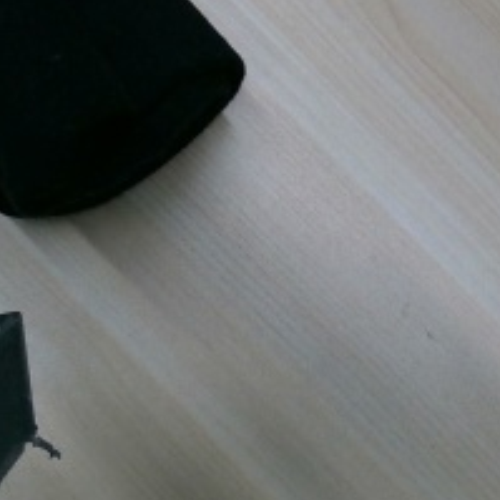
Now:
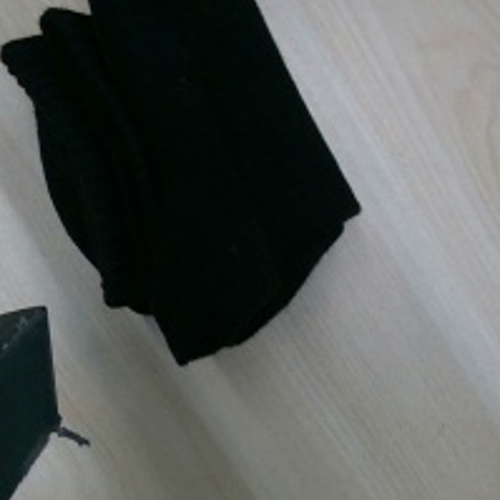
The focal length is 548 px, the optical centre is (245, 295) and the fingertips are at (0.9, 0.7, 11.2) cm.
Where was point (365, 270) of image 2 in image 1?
[276, 149]
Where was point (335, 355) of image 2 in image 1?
[260, 244]
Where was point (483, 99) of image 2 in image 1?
out of view
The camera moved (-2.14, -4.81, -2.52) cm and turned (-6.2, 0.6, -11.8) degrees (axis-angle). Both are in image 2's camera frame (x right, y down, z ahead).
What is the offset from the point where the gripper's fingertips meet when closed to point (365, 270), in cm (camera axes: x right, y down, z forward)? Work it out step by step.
Match in image 1: (276, 149)
Lens distortion: small
Corrected for the turn = (276, 149) rotated by (6.2, -0.6, 11.8) degrees = (308, 93)
Disparity in y = 93 - 270 = -177 px
Pixels from centre = 93 - 295 = -202 px
Depth = (focal length · move down - pixels from centre · move ahead) / disparity = (548 · (-4.81) - (-202) · (-2.52)) / (-177) = (-2635.88 - 509.04) / (-177) = -3144.92 / (-177) = 17.8 cm
Right of the camera = (x - centre x) · depth / focal length = (365 - 245) · 17.8 / 548 = 3.9 cm
Down from the camera = (y - centre y) · depth / focal length = (270 - 295) · 17.8 / 548 = -0.8 cm
From the fingertips = (right, down, depth) - fingertips = (3.9, -0.8, 17.8) - (0.9, 0.7, 11.2) = (3.0, -1.5, 6.6) cm
Between the fingers? no
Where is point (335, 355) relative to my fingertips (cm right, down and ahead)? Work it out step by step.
Match in image 1: (260, 244)
Lens distortion: small
Corrected for the turn = (260, 244) rotated by (6.2, -0.6, 11.8) degrees = (271, 187)
Disparity in y = 187 - 355 = -168 px
Pixels from centre = 187 - 295 = -108 px
Depth = (focal length · move down - pixels from centre · move ahead) / disparity = (548 · (-4.81) - (-108) · (-2.52)) / (-168) = (-2635.88 - 272.16) / (-168) = -2908.04 / (-168) = 17.3 cm
Right of the camera = (x - centre x) · depth / focal length = (335 - 245) · 17.3 / 548 = 2.8 cm
Down from the camera = (y - centre y) · depth / focal length = (355 - 295) · 17.3 / 548 = 1.9 cm
From the fingertips = (right, down, depth) - fingertips = (2.8, 1.9, 17.3) - (0.9, 0.7, 11.2) = (1.9, 1.2, 6.1) cm
Between the fingers? no
